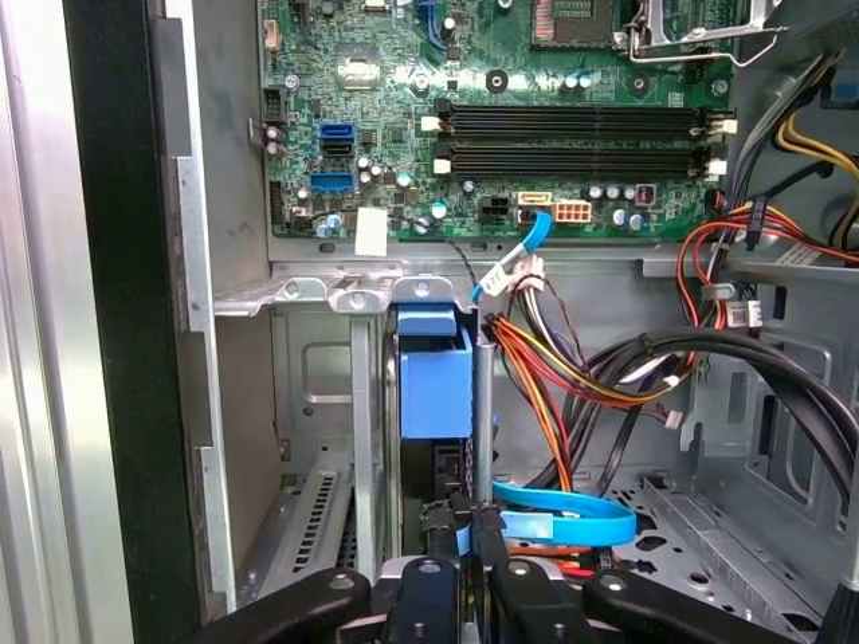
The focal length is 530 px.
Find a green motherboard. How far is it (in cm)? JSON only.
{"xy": [454, 114], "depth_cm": 27.6}
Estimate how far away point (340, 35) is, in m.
0.273
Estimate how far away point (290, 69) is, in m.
0.275
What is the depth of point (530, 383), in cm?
25.1
